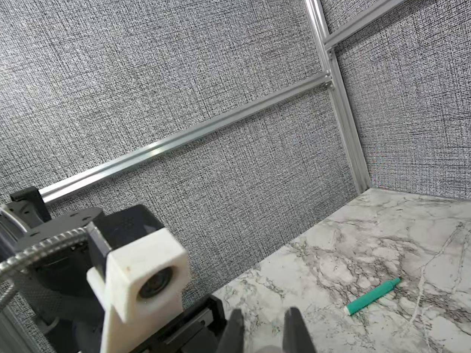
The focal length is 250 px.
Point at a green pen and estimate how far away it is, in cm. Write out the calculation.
Position in the image: (383, 288)
Endpoints: (346, 311), (399, 278)
Size in pixels = √((399 - 346)² + (311 - 278)²) = 62 px
Real size ≈ 11.6 cm
Distance = focal length × real size / size in pixels = 250 × 11.6 / 62 = 46.8 cm
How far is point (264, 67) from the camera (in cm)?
75.7
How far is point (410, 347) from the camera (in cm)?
35.3
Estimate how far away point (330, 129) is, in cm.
87.7
